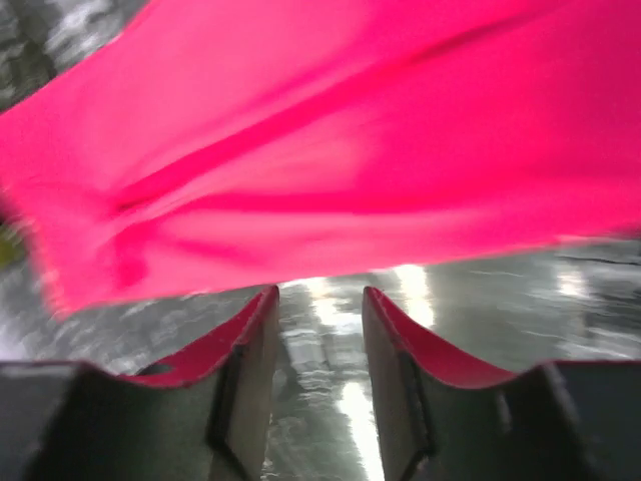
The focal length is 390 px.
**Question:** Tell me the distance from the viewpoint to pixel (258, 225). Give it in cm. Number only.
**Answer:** 27.9

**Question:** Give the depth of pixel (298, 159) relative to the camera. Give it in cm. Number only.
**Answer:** 24.5

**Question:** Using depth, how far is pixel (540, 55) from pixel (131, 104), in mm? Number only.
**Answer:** 267

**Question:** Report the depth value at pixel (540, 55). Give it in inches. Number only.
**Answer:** 6.6

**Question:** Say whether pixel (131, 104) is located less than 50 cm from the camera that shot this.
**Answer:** yep

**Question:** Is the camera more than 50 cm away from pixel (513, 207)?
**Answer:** nope

